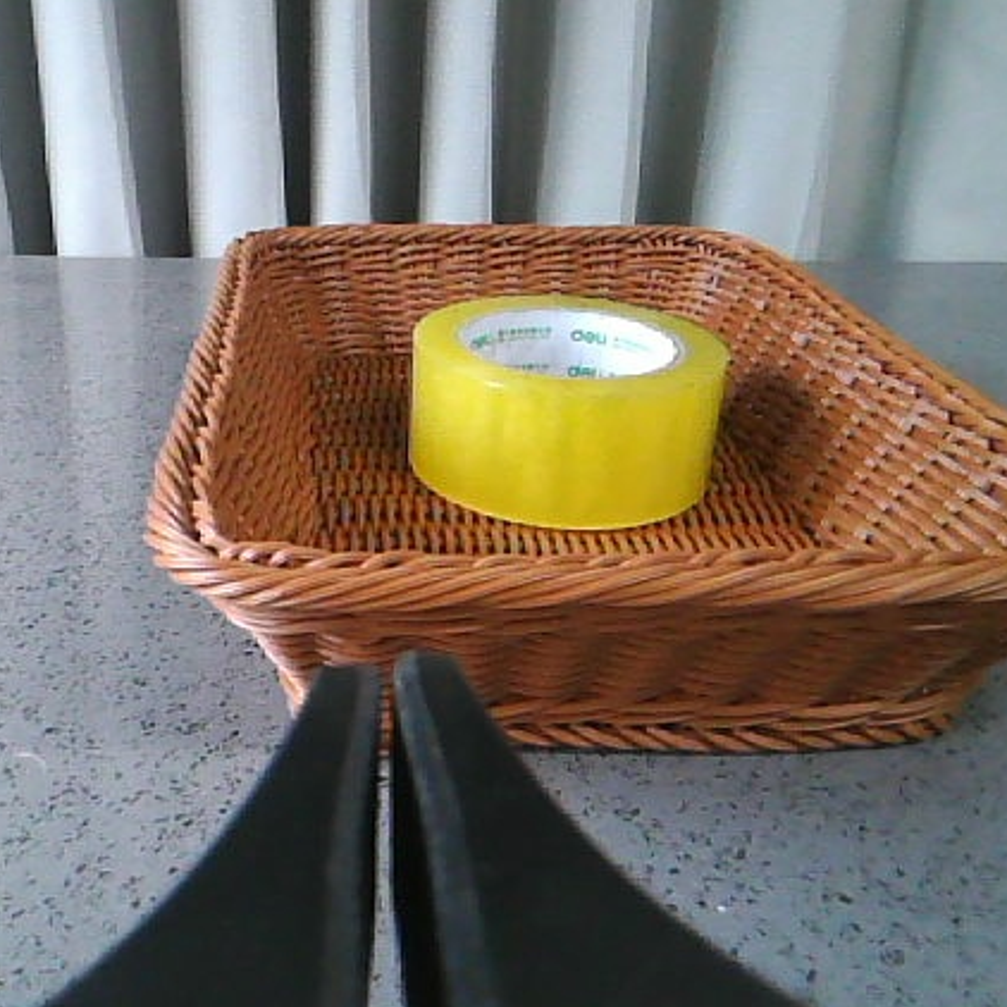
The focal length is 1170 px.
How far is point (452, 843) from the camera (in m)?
0.078
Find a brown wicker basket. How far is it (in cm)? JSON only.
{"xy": [564, 624], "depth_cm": 26.4}
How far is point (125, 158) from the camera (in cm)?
73.6
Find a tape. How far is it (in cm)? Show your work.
Location: (564, 409)
Opposite edges: (412, 398), (714, 425)
Size in the image = sqrt((714 - 412)^2 + (425 - 398)^2) = 303 px
True size: about 10.5 cm
Depth = focal length * true size / size in the image = 1170 * 10.5 / 303 = 40.5 cm
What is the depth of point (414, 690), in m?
0.102
